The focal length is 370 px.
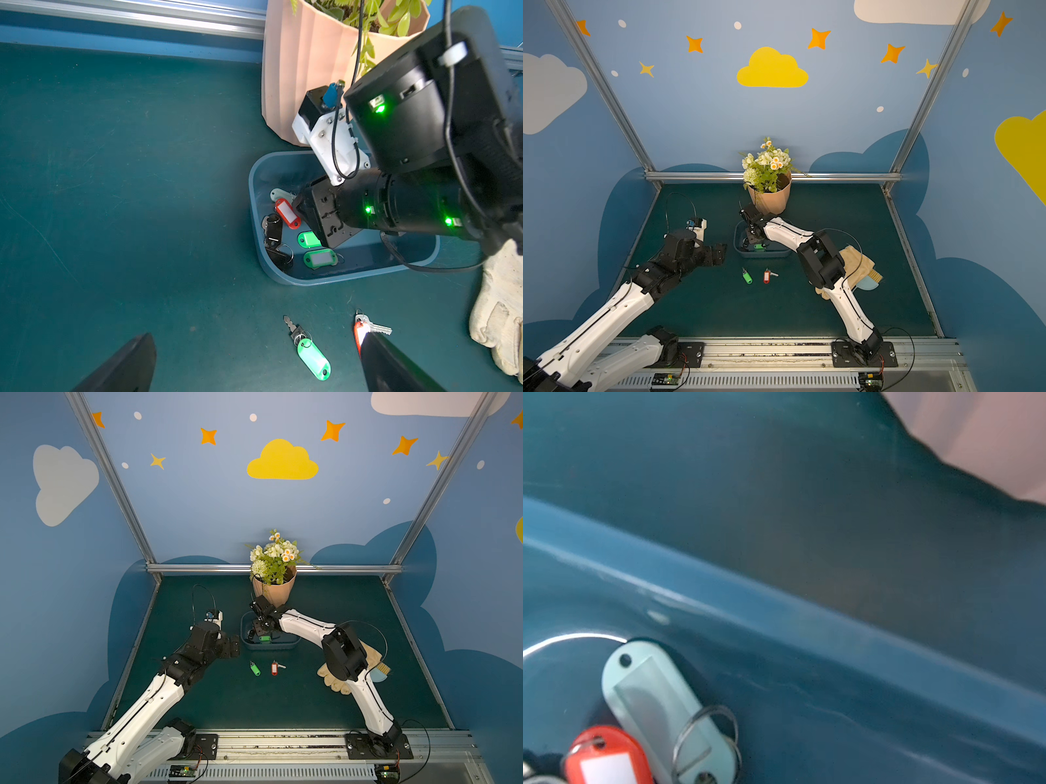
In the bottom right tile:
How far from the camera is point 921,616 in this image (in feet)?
0.402

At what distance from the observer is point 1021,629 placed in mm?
129

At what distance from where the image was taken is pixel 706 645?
0.098m

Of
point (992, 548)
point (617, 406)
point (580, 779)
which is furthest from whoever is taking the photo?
point (992, 548)

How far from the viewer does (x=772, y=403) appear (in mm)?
121

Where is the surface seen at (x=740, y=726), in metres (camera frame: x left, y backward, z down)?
(0.013, -0.105, 0.038)

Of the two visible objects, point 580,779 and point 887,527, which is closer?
point 580,779

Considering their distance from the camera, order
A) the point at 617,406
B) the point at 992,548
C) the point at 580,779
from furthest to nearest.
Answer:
1. the point at 992,548
2. the point at 617,406
3. the point at 580,779

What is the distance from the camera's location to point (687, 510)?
0.111 meters

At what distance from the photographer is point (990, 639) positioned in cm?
12.6

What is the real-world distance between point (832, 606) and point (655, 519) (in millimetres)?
59

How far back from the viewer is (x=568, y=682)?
0.308ft

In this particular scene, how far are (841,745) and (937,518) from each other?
71 mm

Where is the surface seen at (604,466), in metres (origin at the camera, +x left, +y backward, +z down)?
(0.056, -0.107, -0.035)

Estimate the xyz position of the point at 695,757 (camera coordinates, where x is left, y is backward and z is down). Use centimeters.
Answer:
(2.4, -9.4, 4.3)

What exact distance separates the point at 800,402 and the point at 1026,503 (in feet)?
0.251

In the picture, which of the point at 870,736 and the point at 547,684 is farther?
the point at 870,736

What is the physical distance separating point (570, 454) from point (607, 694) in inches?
2.72

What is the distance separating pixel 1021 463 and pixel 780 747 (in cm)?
9.5

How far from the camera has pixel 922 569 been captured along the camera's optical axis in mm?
125

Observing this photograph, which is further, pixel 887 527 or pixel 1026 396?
pixel 887 527

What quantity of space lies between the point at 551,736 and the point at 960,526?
0.137m

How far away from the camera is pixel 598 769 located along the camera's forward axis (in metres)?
0.083
